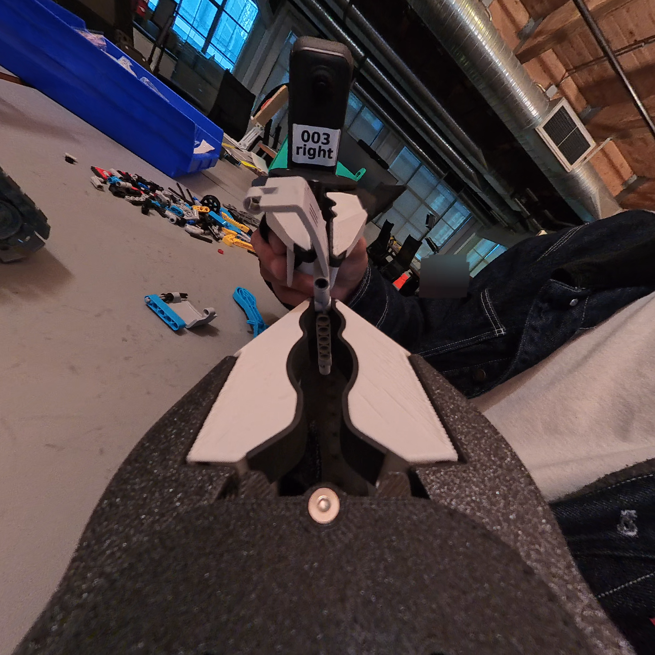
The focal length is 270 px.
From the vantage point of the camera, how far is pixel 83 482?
12.7 centimetres

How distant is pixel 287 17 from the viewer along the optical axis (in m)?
4.962

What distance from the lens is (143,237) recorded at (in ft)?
0.989

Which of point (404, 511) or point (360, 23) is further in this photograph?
point (360, 23)

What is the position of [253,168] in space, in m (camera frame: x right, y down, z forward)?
(-0.317, -0.684, 1.180)

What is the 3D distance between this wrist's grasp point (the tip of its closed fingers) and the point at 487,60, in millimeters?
4050

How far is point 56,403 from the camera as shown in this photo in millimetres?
143

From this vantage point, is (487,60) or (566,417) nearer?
(566,417)

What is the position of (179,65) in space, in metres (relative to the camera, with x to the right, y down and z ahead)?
(-2.262, -4.005, 4.203)

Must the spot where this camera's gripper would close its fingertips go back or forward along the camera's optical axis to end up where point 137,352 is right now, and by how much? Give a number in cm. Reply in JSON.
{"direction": "forward", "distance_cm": 4.1}

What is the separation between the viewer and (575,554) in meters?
0.189

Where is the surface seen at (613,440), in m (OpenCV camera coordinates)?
(0.233, 0.092, 0.223)

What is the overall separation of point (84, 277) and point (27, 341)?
0.250 ft

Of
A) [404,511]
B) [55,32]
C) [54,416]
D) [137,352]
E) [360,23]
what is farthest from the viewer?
[360,23]

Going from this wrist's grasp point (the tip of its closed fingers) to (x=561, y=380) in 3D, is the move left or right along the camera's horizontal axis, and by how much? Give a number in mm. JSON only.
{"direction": "right", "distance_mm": 231}

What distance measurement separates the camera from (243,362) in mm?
92

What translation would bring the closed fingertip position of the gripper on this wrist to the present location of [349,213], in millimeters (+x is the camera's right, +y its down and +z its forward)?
(13, -56, 17)

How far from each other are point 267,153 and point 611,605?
3242 millimetres

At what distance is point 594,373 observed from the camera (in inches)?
10.00

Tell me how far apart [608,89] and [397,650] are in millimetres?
4981

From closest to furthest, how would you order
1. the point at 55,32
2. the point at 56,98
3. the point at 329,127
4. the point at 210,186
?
the point at 329,127 < the point at 55,32 < the point at 56,98 < the point at 210,186

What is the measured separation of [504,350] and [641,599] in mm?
213

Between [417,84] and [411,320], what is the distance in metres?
5.388

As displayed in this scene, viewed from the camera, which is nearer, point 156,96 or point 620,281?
point 620,281

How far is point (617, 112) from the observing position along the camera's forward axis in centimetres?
305.0

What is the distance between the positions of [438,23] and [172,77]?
3844 millimetres

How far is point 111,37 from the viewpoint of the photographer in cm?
107.9
